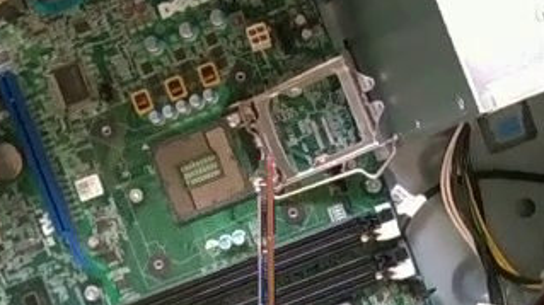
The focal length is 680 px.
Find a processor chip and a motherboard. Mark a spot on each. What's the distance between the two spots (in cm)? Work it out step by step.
Processor chip: pixel (198, 169), depth: about 34.9 cm
Motherboard: pixel (74, 142), depth: about 35.4 cm
Offset in the image plane: about 6.7 cm
Depth offset = 35.4 - 34.9 = 0.5 cm
Straight-line distance = sqrt(offset in the image plane^2 + depth offset^2) = sqrt(6.7^2 + 0.5^2) = 6.7 cm
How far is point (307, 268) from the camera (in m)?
0.344
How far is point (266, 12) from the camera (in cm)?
34.3
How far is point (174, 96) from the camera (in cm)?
34.6
